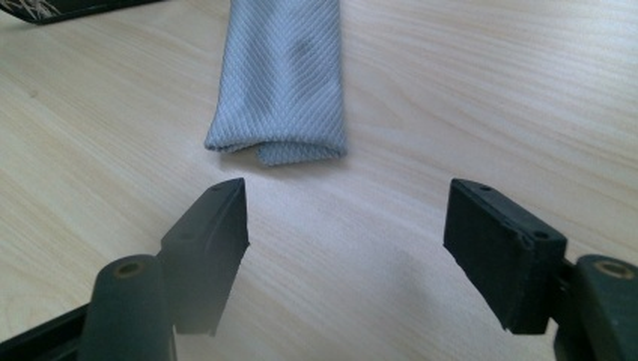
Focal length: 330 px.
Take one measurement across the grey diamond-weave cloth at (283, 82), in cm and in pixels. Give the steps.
True size ~ 6.6 cm
Edge pixels: (220, 82), (340, 82)
Apparent size = 340 - 220 = 120 px
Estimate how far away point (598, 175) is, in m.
0.15
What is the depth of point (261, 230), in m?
0.15
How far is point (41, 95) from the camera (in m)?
0.20
